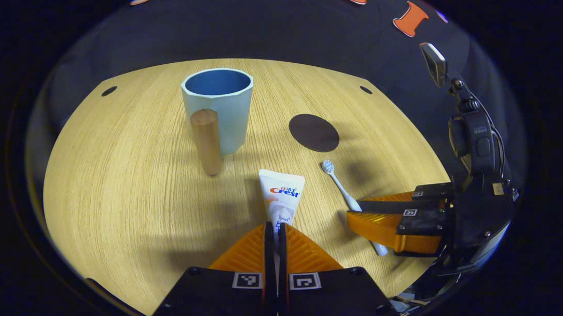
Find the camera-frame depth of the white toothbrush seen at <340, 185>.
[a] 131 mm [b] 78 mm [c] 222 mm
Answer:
[c]
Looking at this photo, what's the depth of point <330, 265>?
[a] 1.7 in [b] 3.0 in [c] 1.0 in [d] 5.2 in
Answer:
[b]
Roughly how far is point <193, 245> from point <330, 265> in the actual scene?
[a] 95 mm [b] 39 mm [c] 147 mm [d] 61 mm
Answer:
[c]
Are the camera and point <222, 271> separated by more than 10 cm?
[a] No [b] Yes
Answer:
[a]
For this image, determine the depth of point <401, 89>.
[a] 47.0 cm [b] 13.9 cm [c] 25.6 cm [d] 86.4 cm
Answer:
[a]
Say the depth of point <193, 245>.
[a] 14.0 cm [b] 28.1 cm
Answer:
[a]
